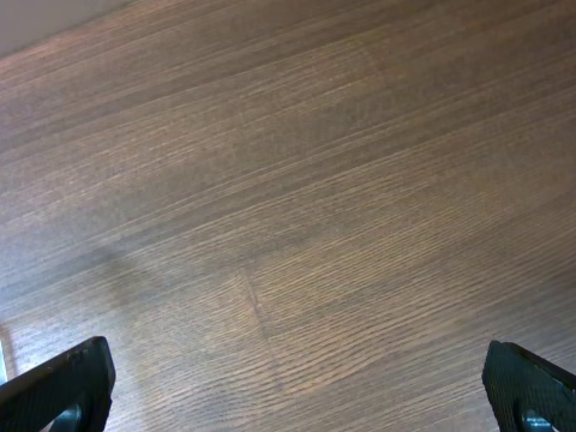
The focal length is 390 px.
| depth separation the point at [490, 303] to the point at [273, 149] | 5.3 cm |
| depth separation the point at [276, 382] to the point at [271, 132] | 5.7 cm |
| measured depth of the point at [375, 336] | 27.8 cm |
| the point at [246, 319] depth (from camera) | 29.1 cm |
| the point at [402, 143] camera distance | 31.8 cm |
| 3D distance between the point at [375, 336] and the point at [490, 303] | 8.8 cm |
